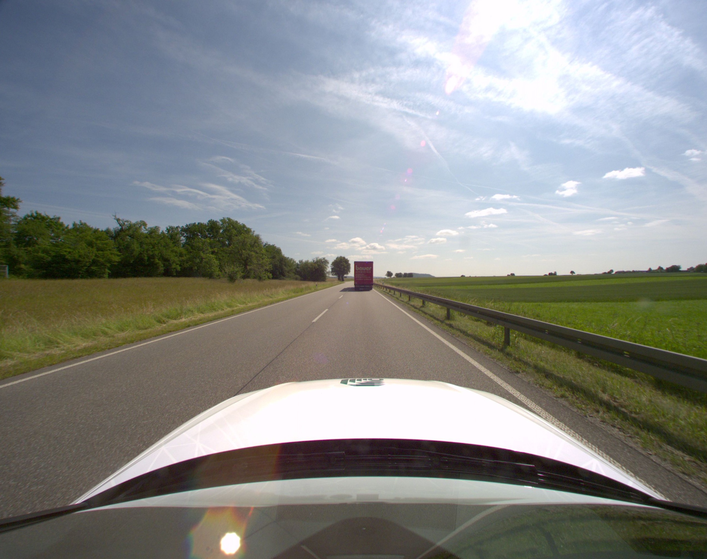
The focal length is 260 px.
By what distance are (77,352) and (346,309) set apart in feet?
31.0

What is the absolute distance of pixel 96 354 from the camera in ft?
19.1

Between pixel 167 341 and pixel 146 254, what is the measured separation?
2841 inches

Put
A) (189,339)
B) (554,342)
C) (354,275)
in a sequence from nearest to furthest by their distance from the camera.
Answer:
1. (554,342)
2. (189,339)
3. (354,275)

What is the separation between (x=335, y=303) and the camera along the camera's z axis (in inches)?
667

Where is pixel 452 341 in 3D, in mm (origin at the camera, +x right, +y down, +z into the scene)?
(2287, 1527, 6470)

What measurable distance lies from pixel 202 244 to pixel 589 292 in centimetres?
8408

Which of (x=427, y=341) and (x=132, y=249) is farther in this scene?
(x=132, y=249)

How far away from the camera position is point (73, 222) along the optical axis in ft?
196

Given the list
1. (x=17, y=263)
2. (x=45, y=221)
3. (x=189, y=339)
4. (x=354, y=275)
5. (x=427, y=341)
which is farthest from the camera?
(x=45, y=221)

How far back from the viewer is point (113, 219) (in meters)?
65.0

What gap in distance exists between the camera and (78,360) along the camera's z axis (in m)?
5.33

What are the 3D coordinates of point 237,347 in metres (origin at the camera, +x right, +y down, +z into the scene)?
(-2.75, 1.57, 6.03)

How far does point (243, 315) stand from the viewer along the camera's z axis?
11801 mm

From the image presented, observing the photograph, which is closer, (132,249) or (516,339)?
(516,339)

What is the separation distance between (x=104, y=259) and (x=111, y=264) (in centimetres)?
930

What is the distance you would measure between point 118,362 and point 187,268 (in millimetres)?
81539

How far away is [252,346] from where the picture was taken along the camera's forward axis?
6208 millimetres

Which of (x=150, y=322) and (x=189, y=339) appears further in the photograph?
(x=150, y=322)

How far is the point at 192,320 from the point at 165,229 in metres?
84.3

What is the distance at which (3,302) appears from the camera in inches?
606

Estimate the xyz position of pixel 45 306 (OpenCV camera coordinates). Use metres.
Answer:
(-18.62, 1.67, 15.73)

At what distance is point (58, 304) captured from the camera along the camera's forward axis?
16.7 meters
